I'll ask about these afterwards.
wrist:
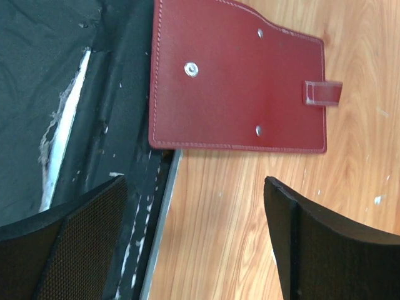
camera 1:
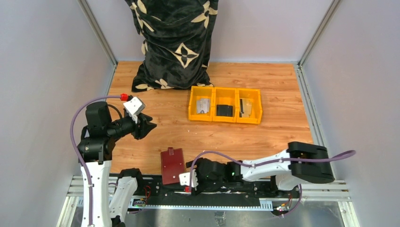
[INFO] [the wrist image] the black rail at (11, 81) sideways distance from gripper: 102 mm left.
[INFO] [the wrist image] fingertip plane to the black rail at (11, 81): 42 mm.
